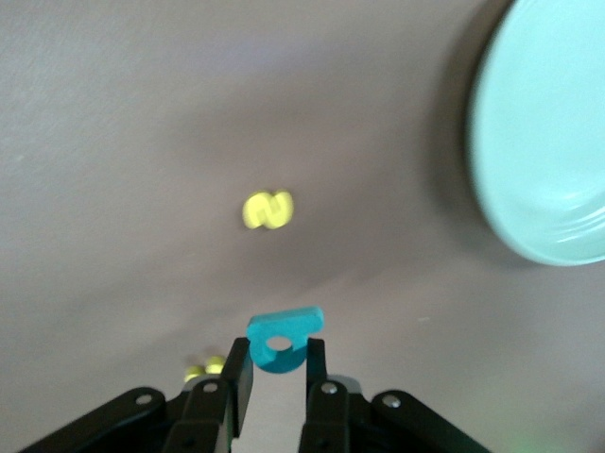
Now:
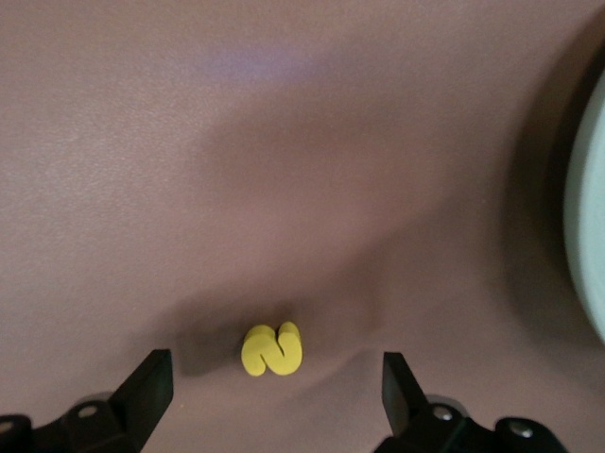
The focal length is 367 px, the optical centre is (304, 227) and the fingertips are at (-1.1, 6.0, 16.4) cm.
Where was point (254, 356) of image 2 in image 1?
[252, 213]
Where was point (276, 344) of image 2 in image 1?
[271, 203]
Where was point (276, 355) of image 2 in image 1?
[270, 211]
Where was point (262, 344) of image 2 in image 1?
[259, 204]
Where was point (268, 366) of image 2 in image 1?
[264, 221]
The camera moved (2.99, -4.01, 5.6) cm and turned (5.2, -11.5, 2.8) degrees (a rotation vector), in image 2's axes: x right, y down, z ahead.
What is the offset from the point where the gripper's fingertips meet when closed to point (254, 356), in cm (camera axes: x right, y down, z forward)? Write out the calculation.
Same point in image 1: (252, 213)
Lens distortion: small
Corrected for the turn = (252, 213) rotated by (-5.2, 11.5, -2.8) degrees = (326, 247)
Parallax in y = 247 - 356 = -109 px
Pixels from centre = 247 - 227 = 20 px
Depth = (focal length * move down - pixels from centre * move ahead) / parallax = (367 * (-4.01) - 20 * 5.6) / (-109) = (-1471.67 - 112) / (-109) = -1583.67 / (-109) = 14.5 cm
Right of the camera = (x - centre x) * depth / focal length = (254 - 304) * 14.5 / 367 = -2.0 cm
Down from the camera = (y - centre y) * depth / focal length = (356 - 227) * 14.5 / 367 = 5.1 cm
Offset = (right, down, depth) - fingertips = (-2.0, 5.1, 14.5) - (-1.1, 6.0, 16.4) = (-0.9, -0.9, -1.9) cm
Between the fingers? maybe
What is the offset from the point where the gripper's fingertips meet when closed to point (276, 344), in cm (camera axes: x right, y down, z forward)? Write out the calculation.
Same point in image 1: (271, 203)
Lens distortion: small
Corrected for the turn = (271, 203) rotated by (-5.2, 11.5, -2.8) degrees = (345, 236)
Parallax in y = 236 - 344 = -108 px
Pixels from centre = 236 - 227 = 9 px
Depth = (focal length * move down - pixels from centre * move ahead) / parallax = (367 * (-4.01) - 9 * 5.6) / (-108) = (-1471.67 - 50.4) / (-108) = -1522.07 / (-108) = 14.1 cm
Right of the camera = (x - centre x) * depth / focal length = (276 - 304) * 14.1 / 367 = -1.1 cm
Down from the camera = (y - centre y) * depth / focal length = (344 - 227) * 14.1 / 367 = 4.5 cm
Offset = (right, down, depth) - fingertips = (-1.1, 4.5, 14.1) - (-1.1, 6.0, 16.4) = (0.0, -1.5, -2.3) cm
Between the fingers? maybe
